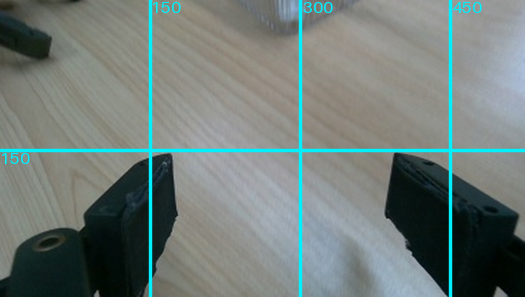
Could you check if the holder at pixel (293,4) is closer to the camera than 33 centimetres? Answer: yep
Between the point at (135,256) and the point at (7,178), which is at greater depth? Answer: the point at (7,178)
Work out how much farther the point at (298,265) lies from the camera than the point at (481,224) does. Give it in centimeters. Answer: 6.6 centimetres
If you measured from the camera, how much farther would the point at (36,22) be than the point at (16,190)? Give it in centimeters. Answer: 9.4 centimetres
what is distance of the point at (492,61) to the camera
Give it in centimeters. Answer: 18.8 centimetres
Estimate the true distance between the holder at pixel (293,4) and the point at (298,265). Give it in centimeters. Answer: 16.4 centimetres
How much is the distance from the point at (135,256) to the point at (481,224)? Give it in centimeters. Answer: 7.6 centimetres
